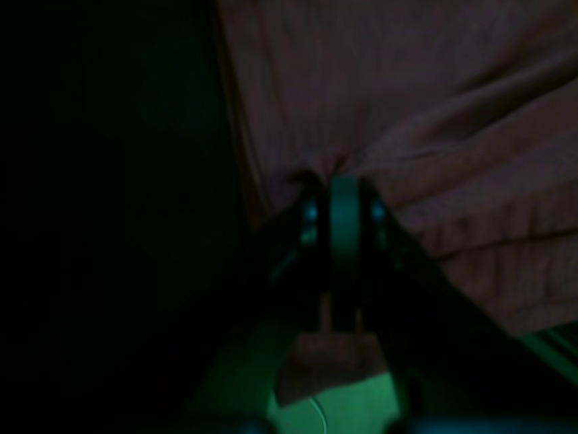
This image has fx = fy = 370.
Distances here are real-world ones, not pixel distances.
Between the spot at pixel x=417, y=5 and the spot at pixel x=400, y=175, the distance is 7.4 cm.
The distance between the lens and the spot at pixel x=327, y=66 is 15.8 cm.
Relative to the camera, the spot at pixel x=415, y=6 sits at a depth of 15.4 cm.
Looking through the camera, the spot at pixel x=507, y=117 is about 16.3 cm away.
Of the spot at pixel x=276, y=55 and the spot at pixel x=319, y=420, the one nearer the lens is the spot at pixel x=276, y=55.
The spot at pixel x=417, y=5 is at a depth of 15.4 cm.
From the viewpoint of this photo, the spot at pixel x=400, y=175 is 16.3 cm away.
